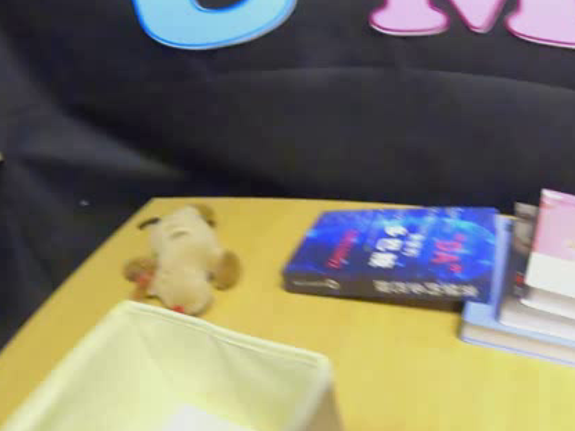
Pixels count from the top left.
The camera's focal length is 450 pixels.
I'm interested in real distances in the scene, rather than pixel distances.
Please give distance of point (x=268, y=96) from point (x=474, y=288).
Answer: about 21.3 inches
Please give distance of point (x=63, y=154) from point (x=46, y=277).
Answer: about 15.4 inches
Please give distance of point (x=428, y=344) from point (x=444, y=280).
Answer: about 3.3 inches
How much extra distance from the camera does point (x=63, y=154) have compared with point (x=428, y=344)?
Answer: about 21.3 inches
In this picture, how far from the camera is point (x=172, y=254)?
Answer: about 24.1 inches
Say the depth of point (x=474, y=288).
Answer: about 17.8 inches
